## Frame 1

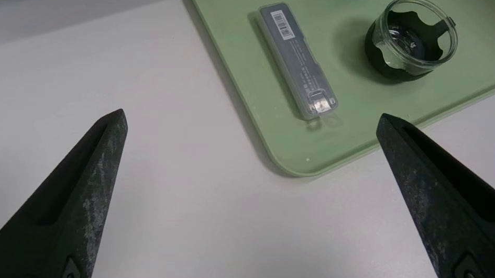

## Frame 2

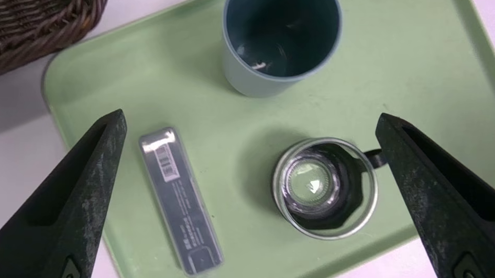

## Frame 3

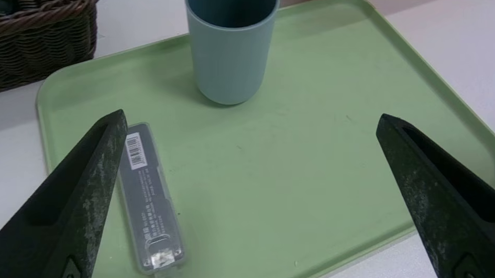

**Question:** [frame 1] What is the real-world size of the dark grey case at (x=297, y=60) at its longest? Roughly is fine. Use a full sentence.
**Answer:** Along its longest axis, the dark grey case at (x=297, y=60) measures 12 cm.

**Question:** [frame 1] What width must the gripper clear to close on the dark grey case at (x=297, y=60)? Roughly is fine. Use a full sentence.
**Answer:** Measured across, the dark grey case at (x=297, y=60) comes to 4 cm.

